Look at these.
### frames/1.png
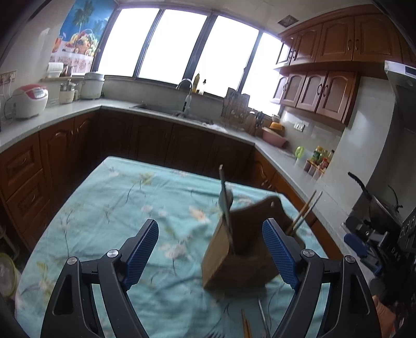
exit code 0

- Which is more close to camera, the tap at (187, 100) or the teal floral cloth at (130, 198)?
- The teal floral cloth
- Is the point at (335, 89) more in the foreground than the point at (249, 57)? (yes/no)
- Yes
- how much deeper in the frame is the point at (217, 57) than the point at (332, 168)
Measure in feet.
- Around 2.0 ft
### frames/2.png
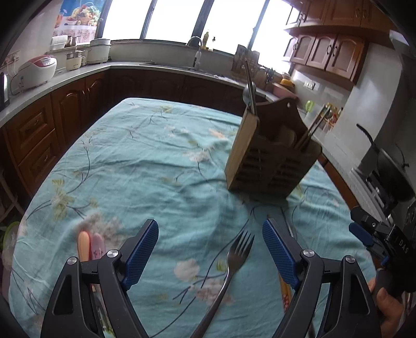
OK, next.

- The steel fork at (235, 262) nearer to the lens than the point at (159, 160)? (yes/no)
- Yes
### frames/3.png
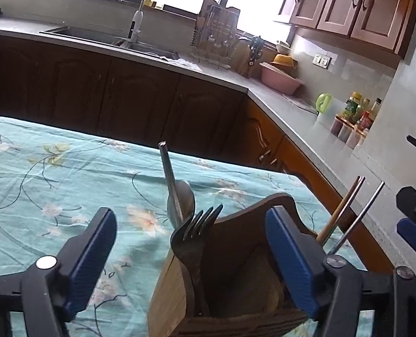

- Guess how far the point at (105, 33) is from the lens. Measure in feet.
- Around 4.7 ft
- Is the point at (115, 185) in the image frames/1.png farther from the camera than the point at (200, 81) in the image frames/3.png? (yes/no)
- No
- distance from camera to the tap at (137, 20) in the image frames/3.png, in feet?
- Around 4.4 ft
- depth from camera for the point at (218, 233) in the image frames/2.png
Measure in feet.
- Around 0.8 ft
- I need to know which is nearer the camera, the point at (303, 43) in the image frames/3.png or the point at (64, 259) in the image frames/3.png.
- The point at (64, 259) in the image frames/3.png
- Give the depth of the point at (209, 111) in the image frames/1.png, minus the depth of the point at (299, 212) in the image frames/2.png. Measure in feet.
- 4.7 ft
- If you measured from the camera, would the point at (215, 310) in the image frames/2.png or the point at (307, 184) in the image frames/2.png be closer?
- The point at (215, 310) in the image frames/2.png
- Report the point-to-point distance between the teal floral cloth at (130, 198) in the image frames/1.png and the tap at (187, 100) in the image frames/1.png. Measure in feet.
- Around 4.8 ft
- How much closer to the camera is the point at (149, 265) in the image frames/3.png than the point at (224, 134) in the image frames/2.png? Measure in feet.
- 0.6 ft
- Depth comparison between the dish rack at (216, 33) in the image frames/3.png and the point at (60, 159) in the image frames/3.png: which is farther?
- The dish rack at (216, 33) in the image frames/3.png
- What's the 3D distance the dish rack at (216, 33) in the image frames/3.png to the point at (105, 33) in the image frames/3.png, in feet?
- Around 2.4 ft
